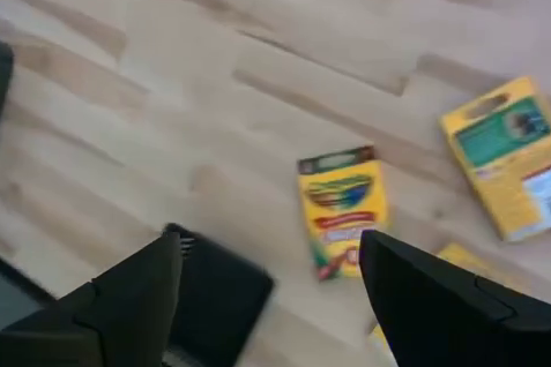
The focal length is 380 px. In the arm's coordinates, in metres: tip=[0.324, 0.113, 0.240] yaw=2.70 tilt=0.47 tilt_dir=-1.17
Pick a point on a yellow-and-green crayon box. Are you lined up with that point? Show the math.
Yellow-and-green crayon box: pixel (341, 179)
Going straight down, the gripper lands at: (354, 199)
Offset right in the image ≈ -0.012 m
Offset up in the image ≈ 0.018 m
Image right, in the arm's axes = (cos(yaw), sin(yaw)) = (cos(2.70), sin(2.70)) = (-0.904, 0.427)
Image up, in the arm's axes = (-sin(yaw), cos(yaw)) = (-0.427, -0.904)
Move = offset right * image right + offset up * image up = -0.012 * (-0.904, 0.427) + 0.018 * (-0.427, -0.904) = (0.003, -0.021) m
New position = tip + move = (0.324, 0.113) + (0.003, -0.021) = (0.327, 0.092) m
Length of the move = sqrt(0.003^2 + (-0.021)^2) = 0.021 m
Lined up (within 0.02 m)? 0.021 >= 0.02, so no
